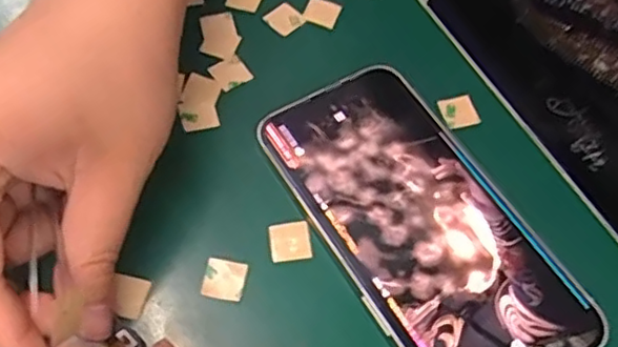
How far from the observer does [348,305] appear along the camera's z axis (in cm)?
25.0

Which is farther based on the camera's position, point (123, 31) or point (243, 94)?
point (243, 94)

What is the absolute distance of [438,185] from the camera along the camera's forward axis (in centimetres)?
26.5

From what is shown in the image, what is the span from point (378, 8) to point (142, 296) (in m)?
0.175

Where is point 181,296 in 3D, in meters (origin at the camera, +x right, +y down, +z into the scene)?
(-0.047, 0.045, 0.245)

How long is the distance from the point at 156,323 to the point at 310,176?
3.20 inches

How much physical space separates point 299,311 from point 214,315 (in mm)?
31

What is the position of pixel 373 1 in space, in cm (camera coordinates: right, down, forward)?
(3.2, -8.4, 32.2)

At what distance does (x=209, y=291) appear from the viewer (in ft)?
0.804

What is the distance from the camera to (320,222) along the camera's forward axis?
0.835ft

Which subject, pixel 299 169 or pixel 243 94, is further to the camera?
pixel 243 94

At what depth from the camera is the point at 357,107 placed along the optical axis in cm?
28.1

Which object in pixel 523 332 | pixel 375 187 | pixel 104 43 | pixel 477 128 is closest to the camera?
pixel 104 43

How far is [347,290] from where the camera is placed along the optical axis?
9.92 inches

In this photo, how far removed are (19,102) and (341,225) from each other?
0.400 feet

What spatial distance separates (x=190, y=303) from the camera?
243 millimetres

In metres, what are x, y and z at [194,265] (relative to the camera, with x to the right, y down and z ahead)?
(-0.043, 0.035, 0.251)

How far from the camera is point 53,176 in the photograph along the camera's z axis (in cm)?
21.0

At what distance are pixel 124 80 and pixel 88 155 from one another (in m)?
0.026

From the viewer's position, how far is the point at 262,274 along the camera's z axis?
25.1cm

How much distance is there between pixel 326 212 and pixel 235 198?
0.127 feet

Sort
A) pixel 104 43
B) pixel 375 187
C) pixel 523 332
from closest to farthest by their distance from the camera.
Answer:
1. pixel 104 43
2. pixel 523 332
3. pixel 375 187
